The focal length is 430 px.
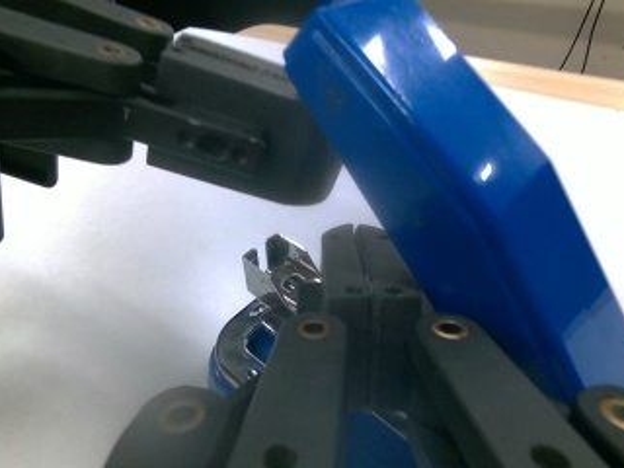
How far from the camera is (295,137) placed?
3.32 inches

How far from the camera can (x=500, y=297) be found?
2.65 inches

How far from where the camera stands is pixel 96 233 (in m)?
0.21

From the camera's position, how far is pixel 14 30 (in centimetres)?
6.6

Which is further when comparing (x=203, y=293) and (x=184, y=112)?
(x=203, y=293)

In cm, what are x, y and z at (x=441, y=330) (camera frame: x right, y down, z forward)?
(2.1, 1.6, 6.8)

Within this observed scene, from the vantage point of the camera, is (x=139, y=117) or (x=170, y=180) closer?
(x=139, y=117)

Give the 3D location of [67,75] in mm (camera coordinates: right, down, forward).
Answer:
(-40, -26, 69)

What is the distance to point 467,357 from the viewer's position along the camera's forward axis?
0.06m

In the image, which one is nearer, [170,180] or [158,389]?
[158,389]

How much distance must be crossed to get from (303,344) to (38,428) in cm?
11.8

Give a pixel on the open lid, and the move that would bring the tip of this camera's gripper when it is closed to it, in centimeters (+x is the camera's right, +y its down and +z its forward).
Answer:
(449, 195), offset (1.4, -1.3, -3.7)

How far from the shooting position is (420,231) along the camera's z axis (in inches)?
3.19

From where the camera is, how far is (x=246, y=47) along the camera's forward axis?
38.2 cm

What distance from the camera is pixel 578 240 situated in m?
0.07

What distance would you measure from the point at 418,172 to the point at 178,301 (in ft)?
0.40

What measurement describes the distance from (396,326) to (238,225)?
13.5cm

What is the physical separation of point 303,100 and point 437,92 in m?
0.03
